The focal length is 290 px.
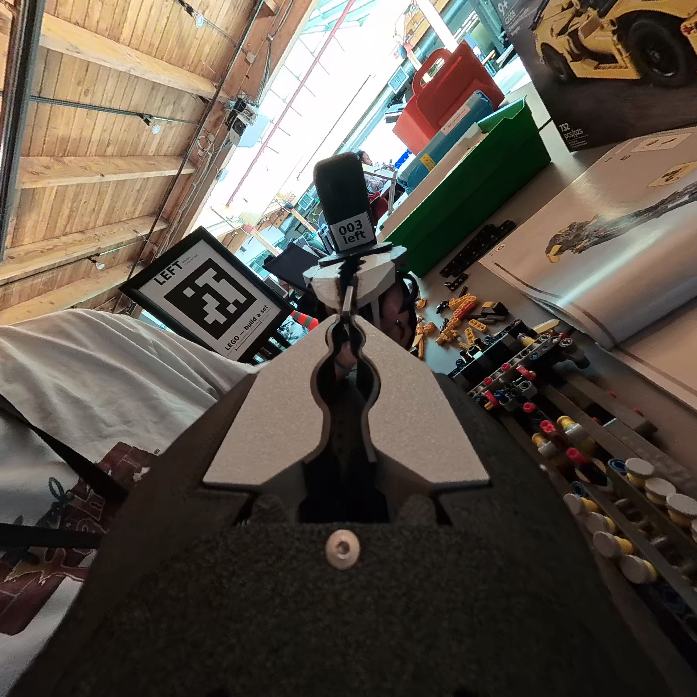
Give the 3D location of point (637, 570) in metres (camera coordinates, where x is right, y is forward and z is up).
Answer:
(0.096, 0.097, -0.074)

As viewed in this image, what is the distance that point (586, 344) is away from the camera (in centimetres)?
20.8

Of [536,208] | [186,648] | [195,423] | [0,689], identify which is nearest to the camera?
[186,648]

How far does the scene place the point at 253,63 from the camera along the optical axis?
3.999 m

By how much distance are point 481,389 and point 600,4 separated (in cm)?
36.4

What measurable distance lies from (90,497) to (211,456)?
0.315 m

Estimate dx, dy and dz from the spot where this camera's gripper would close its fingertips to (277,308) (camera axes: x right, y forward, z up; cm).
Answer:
(-19.3, 64.9, 9.5)

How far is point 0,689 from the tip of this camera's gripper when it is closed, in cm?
33.2

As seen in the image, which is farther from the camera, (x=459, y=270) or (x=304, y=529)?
(x=459, y=270)

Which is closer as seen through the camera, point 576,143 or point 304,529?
point 304,529

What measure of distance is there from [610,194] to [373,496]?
37.7cm

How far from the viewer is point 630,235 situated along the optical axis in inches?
8.48

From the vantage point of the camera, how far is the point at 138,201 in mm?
4485

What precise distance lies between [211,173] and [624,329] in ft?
19.103

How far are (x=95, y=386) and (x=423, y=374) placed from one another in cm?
40.3

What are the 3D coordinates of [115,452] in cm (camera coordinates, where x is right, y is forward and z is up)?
(-24.6, 30.8, -11.0)

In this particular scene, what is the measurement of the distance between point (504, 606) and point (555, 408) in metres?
0.187

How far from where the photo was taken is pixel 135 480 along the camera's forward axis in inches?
11.85

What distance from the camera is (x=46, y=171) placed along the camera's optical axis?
2.890 meters

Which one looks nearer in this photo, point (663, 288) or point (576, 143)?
point (663, 288)

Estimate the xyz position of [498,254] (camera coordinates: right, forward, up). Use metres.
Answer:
(0.199, 0.388, 0.125)

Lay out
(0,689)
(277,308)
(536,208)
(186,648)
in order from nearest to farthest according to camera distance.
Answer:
(186,648)
(0,689)
(536,208)
(277,308)

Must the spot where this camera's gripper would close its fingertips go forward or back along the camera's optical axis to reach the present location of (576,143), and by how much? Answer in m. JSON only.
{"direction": "forward", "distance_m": 0.247}

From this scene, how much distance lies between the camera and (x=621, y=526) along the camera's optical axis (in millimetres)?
111

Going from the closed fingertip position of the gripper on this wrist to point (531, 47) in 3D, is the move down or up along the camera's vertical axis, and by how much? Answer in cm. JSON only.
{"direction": "up", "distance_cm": 34.5}

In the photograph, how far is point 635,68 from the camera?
0.275 m

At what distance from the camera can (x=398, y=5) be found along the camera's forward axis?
4.488 metres
